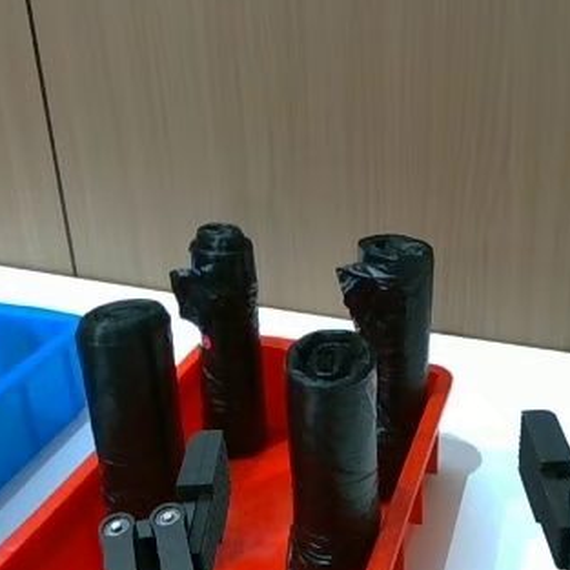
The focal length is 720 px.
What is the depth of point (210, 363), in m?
0.469
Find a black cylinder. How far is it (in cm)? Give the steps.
Location: (330, 363)
Endpoints: (291, 466), (376, 467)
Span in pixels = sqrt((376 - 291)^2 + (467 - 466)^2) = 85 px
Physical span: about 3.9 cm
Depth = focal length * physical span / span in pixels = 720 * 3.9 / 85 = 33.0 cm
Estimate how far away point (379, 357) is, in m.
0.429
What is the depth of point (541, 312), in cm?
61.9
